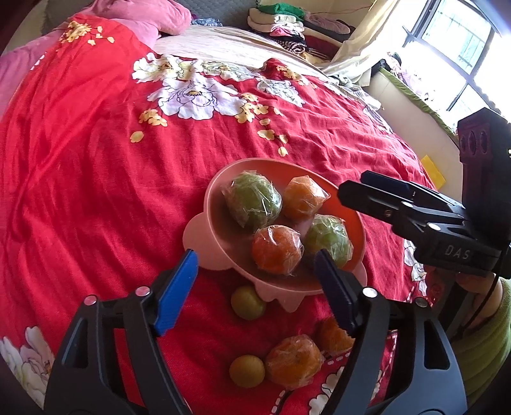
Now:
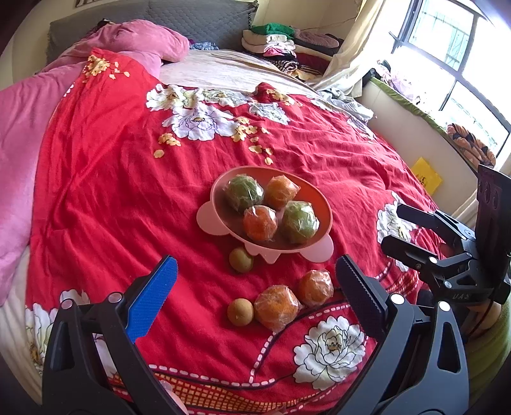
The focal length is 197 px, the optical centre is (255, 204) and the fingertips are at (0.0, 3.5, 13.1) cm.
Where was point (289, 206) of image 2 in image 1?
[317, 224]
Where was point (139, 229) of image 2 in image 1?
[103, 251]
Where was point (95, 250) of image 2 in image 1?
[50, 280]
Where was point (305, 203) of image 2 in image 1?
[337, 220]
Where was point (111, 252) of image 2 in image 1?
[68, 285]
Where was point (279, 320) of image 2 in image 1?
[299, 383]
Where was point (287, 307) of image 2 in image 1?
[310, 368]
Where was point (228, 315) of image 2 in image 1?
[231, 376]
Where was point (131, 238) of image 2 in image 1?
[93, 266]
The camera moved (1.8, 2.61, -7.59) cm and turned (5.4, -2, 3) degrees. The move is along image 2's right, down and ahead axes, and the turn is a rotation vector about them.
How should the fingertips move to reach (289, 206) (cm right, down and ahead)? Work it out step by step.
Match in image 1: (317, 224)
Lens distortion: small
Without the rotation = (317, 224) rotated by (-5.4, 2, -3) degrees = (327, 240)
Parallax in x = 327 - 289 = 38 px
Pixels from centre = 327 - 255 = 72 px
Depth = (focal length * move right - pixels from centre * move ahead) / parallax = (197 * 1.8 - 72 * (-7.59)) / 38 = (354.6 - (-546.48)) / 38 = 901.08 / 38 = 23.7 cm
Right of the camera = (x - centre x) * depth / focal length = (289 - 255) * 23.7 / 197 = 4.1 cm
Down from the camera = (y - centre y) * depth / focal length = (206 - 204) * 23.7 / 197 = 0.2 cm
Offset = (right, down, depth) - fingertips = (4.1, 0.2, 23.7) - (0.0, 3.5, 13.1) = (4.1, -3.3, 10.6) cm
Between the fingers? no
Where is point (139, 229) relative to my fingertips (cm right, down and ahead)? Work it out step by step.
Match in image 1: (103, 251)
Lens distortion: too large to triangulate
Estimated depth ~ 19.0 cm
Right of the camera ~ -12.8 cm
Down from the camera ~ 2.7 cm
Offset = (right, down, depth) - fingertips = (-12.8, 2.7, 19.0) - (0.0, 3.5, 13.1) = (-12.8, -0.8, 5.9) cm
Between the fingers? no
